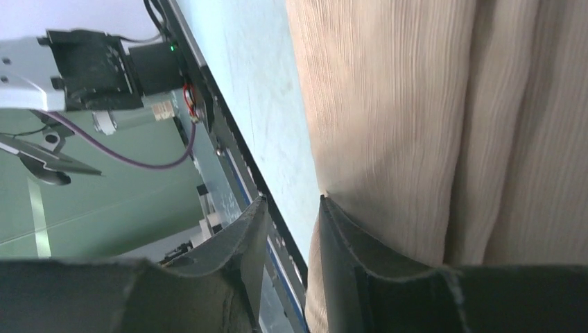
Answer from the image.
Operator: Tell me the distance between the camera and the cloth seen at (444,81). Report lengths in meters.
Robot: 0.072
Operator: How should I move, left or right, to get my gripper in line with the cloth?
Robot: right
